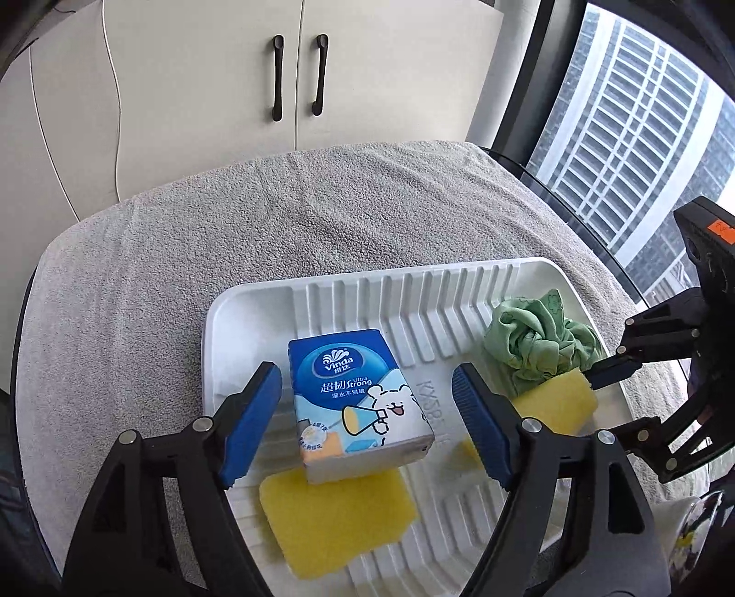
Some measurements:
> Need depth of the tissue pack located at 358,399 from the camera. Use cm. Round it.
About 11 centimetres.
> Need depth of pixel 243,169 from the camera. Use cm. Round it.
About 28 centimetres.
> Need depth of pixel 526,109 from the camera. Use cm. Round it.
About 44 centimetres.
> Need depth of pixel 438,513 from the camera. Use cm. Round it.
About 12 centimetres.
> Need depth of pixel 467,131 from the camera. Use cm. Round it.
About 52 centimetres.
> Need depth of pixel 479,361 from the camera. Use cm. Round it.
About 18 centimetres.
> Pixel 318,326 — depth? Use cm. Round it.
About 18 centimetres.
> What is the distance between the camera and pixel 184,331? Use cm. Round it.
About 16 centimetres.
